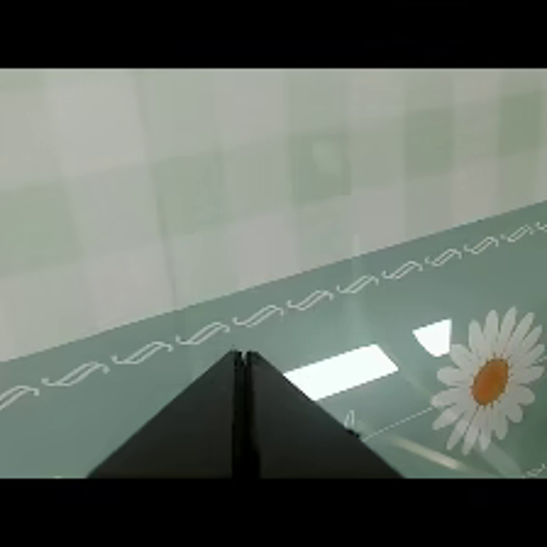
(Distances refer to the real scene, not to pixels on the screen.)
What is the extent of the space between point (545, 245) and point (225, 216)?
0.861 feet

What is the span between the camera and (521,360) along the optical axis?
1.508ft

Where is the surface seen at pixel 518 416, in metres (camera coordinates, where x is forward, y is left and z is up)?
(0.478, -0.215, -0.109)

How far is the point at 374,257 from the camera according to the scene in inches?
14.41

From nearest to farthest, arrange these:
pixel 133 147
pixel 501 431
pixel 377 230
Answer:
pixel 133 147 → pixel 377 230 → pixel 501 431

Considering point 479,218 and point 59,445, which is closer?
point 59,445

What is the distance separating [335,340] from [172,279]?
119mm

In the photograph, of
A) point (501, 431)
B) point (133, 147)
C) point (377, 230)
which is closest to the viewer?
point (133, 147)

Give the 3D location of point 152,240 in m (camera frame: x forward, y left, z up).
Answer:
(0.298, 0.052, 0.022)

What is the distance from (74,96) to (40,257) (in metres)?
0.076

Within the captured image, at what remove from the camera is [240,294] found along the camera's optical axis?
32.9 cm

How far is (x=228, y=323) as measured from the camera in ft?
1.086

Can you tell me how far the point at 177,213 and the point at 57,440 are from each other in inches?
5.22

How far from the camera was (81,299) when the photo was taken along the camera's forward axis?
0.949 feet

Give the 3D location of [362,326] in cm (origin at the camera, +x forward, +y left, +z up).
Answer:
(37.6, -6.9, -2.8)

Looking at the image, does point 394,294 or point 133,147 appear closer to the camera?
point 133,147

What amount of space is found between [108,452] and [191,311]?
0.089m

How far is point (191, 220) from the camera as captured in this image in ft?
0.999

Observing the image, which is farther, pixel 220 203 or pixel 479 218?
pixel 479 218

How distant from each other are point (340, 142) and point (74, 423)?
210 millimetres

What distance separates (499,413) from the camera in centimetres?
46.5

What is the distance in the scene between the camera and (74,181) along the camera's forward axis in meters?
0.273

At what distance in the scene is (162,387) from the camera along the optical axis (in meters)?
0.322
